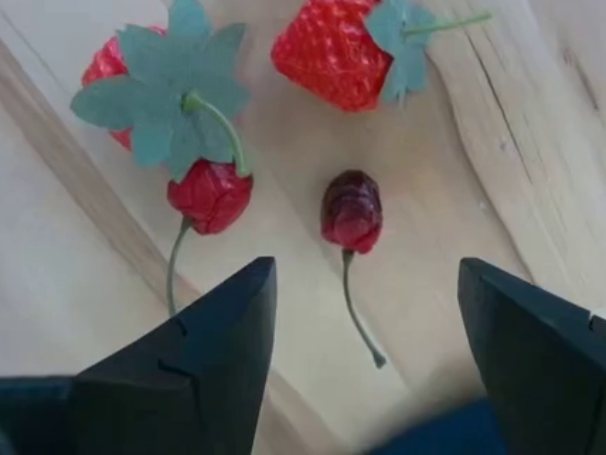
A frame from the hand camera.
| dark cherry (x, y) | x=350, y=210 |
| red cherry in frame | True |
